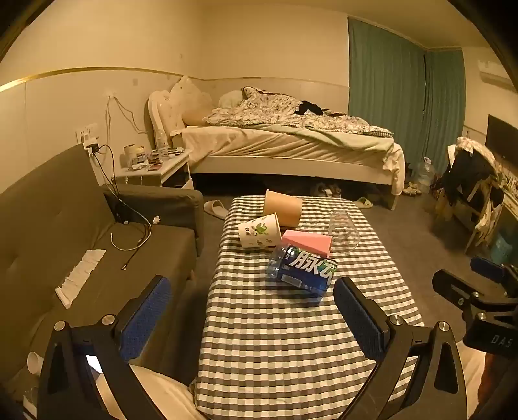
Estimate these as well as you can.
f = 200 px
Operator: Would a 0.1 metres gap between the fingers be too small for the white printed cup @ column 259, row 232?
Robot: No.
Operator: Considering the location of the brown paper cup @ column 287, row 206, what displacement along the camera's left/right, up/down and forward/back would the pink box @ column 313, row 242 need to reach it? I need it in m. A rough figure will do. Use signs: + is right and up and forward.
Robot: (-0.04, 0.07, 0.09)
